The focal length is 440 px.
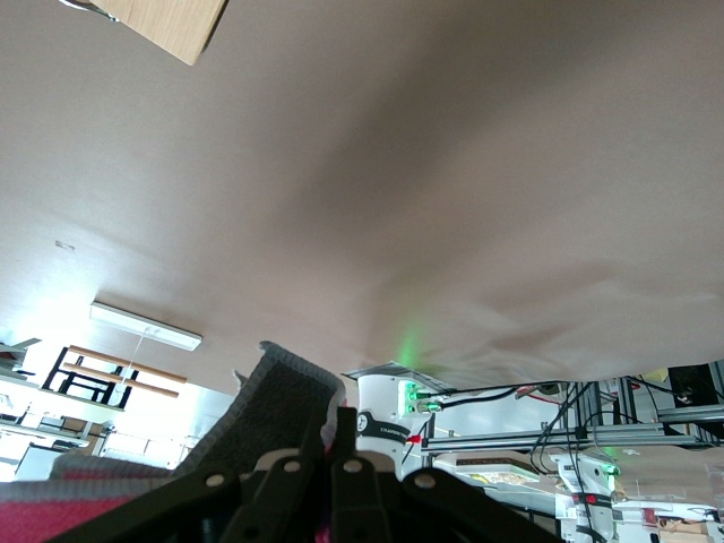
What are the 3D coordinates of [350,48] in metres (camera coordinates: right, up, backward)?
(-0.012, 0.180, -0.348)

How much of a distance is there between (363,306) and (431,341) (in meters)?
0.17

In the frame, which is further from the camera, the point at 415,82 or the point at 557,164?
the point at 557,164

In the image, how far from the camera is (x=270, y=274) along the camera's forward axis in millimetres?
694

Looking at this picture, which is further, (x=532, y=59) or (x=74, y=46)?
(x=74, y=46)

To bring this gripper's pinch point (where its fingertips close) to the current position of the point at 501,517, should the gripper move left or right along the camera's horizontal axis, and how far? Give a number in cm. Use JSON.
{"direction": "right", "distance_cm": 4.1}

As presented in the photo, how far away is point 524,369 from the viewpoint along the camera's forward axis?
2.922 feet

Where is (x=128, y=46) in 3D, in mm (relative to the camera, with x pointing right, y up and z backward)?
(-205, 197, -376)

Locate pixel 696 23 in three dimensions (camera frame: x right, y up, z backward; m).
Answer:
(0.225, 0.170, -0.295)

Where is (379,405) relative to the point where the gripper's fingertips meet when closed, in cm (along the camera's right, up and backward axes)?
(4.4, -24.1, -83.0)

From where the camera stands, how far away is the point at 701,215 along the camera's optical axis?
0.45 m

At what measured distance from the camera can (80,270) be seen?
796 mm

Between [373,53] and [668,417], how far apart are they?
1.50 metres

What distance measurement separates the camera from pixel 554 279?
59.0cm

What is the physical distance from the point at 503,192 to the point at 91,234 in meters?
0.61

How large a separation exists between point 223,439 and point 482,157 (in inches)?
14.20

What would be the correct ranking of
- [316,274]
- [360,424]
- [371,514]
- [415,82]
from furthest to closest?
[360,424] > [316,274] > [415,82] > [371,514]

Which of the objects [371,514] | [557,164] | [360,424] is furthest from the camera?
[360,424]

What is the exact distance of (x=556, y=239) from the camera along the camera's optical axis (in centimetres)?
51.3

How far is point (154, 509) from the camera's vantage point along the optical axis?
3.87 inches

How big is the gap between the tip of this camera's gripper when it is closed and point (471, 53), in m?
0.30

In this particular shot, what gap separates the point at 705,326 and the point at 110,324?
1139 mm

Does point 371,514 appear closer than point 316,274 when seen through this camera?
Yes

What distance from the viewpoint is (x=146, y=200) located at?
1.877ft

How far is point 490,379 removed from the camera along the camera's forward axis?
38.44 inches

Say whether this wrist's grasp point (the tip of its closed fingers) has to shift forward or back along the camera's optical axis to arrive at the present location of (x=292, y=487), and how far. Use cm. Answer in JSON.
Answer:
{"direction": "back", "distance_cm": 5.6}

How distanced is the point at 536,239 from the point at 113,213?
565 millimetres
